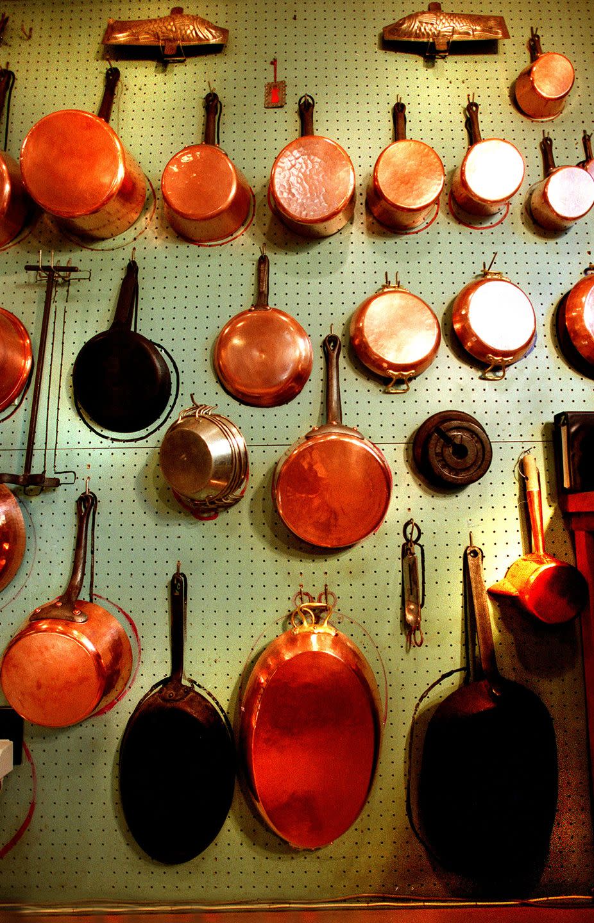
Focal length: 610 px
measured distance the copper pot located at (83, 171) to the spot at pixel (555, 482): 1.2 m
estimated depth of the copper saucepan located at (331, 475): 1.2 m
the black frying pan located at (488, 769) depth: 1.2 m
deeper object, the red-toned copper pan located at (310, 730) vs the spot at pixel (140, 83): the spot at pixel (140, 83)
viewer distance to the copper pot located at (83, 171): 1.3 m
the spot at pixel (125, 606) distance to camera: 1.3 m
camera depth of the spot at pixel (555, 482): 1.3 m
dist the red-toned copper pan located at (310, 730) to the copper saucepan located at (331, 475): 0.5 m
